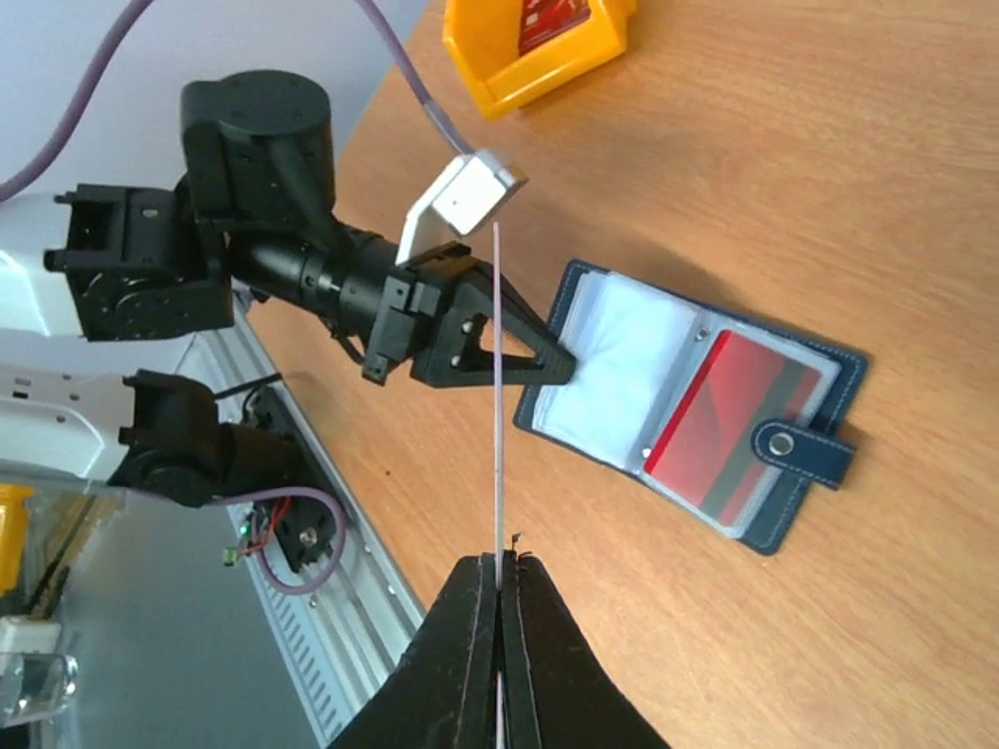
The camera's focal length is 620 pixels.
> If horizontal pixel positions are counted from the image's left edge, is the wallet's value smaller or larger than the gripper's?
larger
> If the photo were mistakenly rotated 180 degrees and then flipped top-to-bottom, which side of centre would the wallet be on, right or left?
left
